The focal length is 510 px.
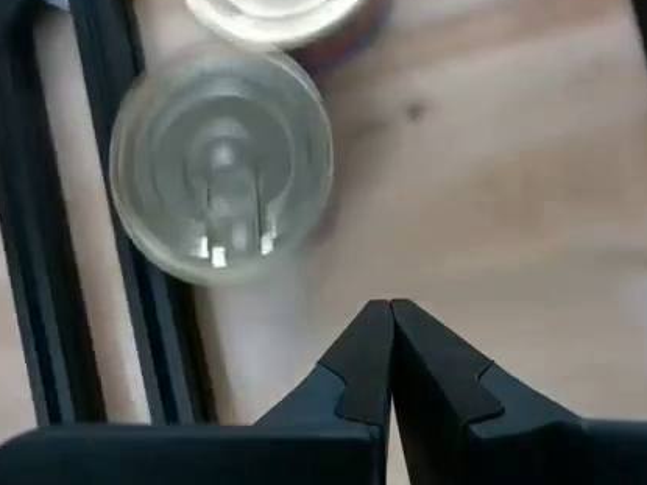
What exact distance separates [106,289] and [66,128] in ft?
0.267

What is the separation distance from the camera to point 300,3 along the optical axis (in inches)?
7.21

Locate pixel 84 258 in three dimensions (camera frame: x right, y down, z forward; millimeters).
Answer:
(-115, 7, 250)

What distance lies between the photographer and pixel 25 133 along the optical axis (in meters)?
0.246

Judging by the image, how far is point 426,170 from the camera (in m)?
0.215

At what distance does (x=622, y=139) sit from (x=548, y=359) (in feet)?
0.311

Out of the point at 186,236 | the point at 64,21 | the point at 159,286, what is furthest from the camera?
the point at 64,21

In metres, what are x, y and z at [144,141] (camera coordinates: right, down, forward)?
(-0.069, -0.039, 0.198)

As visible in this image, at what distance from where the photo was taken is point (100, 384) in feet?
0.812

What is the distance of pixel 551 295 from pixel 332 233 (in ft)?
0.314

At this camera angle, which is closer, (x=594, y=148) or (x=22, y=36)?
(x=594, y=148)

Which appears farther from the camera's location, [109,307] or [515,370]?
[109,307]

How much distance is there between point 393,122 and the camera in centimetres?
21.8

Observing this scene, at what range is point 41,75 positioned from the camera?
254 mm

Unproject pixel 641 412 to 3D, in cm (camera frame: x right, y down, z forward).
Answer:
(12.8, 6.9, 19.7)

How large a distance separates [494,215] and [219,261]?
114 mm

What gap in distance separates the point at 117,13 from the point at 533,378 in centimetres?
24.5

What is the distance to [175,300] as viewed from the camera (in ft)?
0.753

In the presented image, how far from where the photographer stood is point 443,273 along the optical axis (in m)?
0.214

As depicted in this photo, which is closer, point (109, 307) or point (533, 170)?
point (533, 170)

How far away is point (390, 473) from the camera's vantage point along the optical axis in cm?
21.9

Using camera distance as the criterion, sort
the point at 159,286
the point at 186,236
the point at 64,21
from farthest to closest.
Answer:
1. the point at 64,21
2. the point at 159,286
3. the point at 186,236

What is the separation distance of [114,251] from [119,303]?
0.081 ft
